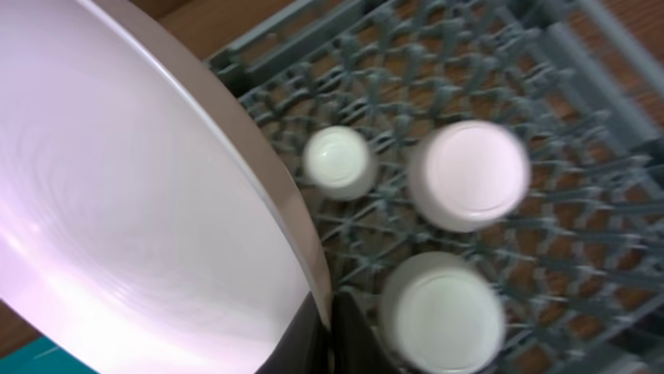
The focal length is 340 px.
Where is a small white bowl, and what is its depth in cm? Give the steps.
Pixel: (469, 165)
Edge pixels: (412, 198), (525, 152)
Apparent span = √((525 − 412)² + (198 − 152)²) = 122 px
Actual span ≈ 11.4 cm
Depth = focal length × actual span / apparent span = 340 × 11.4 / 122 = 31.8 cm
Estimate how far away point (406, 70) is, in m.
0.41
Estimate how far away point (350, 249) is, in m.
0.40
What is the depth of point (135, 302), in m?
0.17
